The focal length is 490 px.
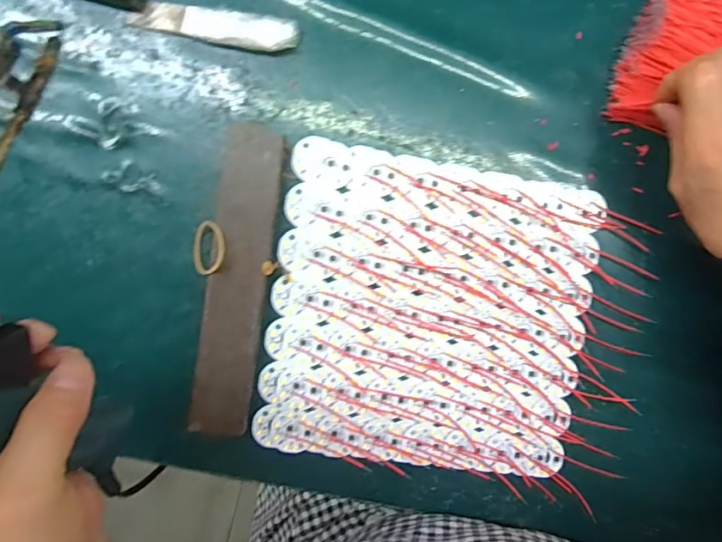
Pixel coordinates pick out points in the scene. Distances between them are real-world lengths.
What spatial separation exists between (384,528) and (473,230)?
0.727 feet

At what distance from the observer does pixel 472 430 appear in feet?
1.127

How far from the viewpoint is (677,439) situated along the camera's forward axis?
1.153ft

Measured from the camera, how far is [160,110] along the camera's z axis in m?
0.338

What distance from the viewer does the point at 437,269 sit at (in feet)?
1.115

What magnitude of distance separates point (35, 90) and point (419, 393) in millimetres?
267

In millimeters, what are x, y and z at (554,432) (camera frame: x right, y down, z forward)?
(145, 121, 343)

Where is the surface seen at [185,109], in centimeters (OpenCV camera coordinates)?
(-11.1, -10.4, 33.8)

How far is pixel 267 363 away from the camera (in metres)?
0.342

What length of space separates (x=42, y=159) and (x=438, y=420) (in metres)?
0.312

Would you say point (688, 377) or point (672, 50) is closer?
point (672, 50)

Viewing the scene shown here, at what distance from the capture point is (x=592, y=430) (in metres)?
0.345

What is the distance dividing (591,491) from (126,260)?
0.372 metres

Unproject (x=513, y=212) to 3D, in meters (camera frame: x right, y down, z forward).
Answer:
(0.111, -0.041, 0.339)

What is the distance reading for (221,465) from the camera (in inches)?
13.83

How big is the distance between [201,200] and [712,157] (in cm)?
32.3

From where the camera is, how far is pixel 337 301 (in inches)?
13.42

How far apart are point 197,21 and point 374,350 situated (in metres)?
0.243

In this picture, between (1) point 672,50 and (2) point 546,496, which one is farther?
(2) point 546,496

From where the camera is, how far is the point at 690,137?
275 millimetres
